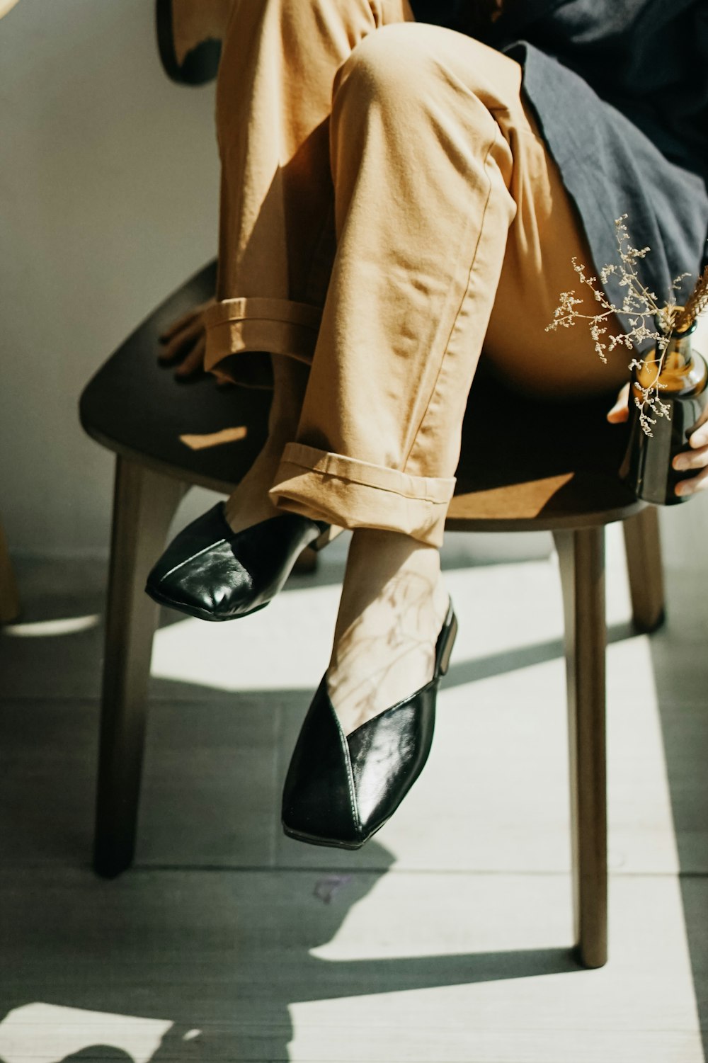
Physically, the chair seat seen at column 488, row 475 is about 1.6 feet in length.
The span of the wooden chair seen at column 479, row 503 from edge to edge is 1.6 feet.
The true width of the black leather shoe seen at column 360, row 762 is 0.3 feet.
